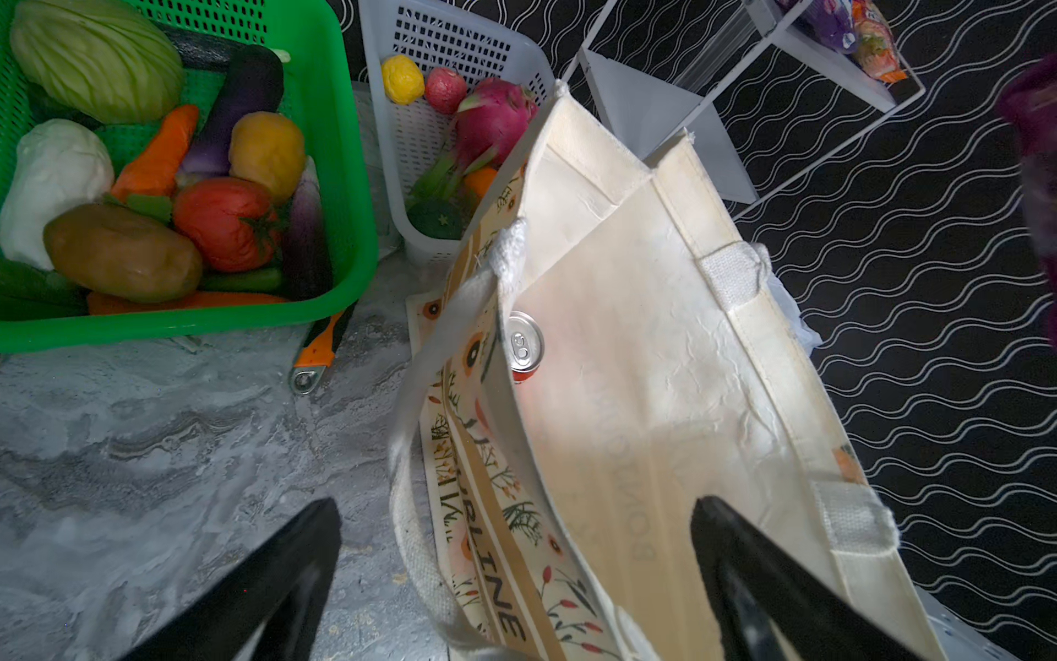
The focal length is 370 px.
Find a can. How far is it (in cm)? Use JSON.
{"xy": [523, 329], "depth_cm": 34.3}
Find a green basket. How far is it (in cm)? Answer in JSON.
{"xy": [295, 26], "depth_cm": 40.7}
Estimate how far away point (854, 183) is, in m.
0.585
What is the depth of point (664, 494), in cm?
31.4
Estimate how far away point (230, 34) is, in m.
0.407
